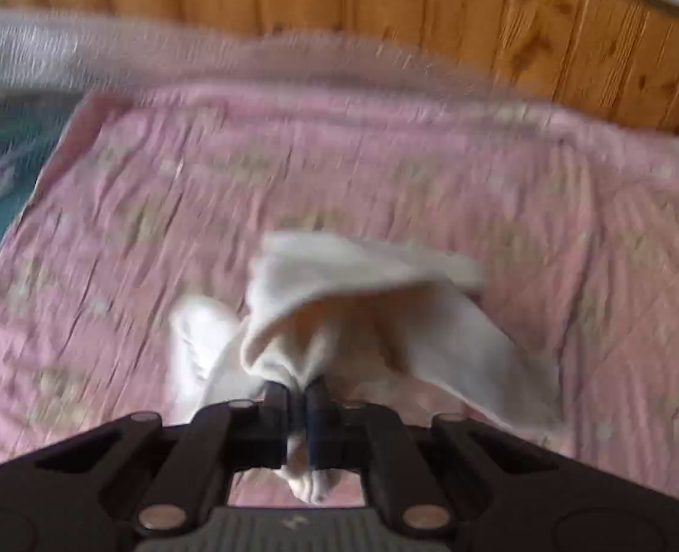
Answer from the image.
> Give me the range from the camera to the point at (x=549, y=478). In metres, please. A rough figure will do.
Estimated at 0.07 m.
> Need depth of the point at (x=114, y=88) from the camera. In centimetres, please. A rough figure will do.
The camera is 47 cm from the point at (x=114, y=88).
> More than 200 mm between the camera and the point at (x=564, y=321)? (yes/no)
Yes
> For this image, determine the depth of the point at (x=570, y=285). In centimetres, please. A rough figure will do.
Depth: 36 cm.
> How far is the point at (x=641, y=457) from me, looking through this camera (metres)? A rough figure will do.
The depth is 0.27 m.
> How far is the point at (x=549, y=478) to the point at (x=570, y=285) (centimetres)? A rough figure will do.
34 cm or so.
